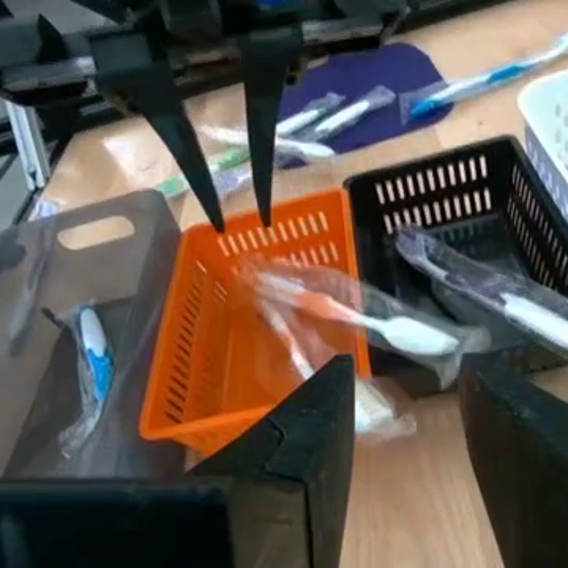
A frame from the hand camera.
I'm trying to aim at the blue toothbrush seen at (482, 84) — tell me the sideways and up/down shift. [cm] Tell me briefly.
Slide 10.2 centimeters to the right and 6.5 centimeters up.

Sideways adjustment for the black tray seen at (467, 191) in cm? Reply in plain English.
For the black tray seen at (467, 191): 6.3 centimeters to the right.

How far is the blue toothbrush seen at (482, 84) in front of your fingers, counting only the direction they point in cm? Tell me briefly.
Roughly 39.6 centimeters ahead of the tips.

